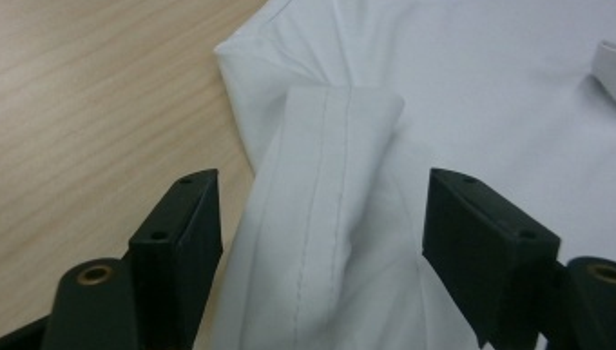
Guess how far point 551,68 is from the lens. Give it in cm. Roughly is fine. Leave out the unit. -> 18
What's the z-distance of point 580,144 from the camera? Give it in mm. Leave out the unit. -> 157
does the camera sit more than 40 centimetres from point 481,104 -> no
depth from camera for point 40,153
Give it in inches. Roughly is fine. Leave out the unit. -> 5
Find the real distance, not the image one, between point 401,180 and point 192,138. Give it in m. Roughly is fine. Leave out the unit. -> 0.08
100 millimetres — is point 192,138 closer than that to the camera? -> no
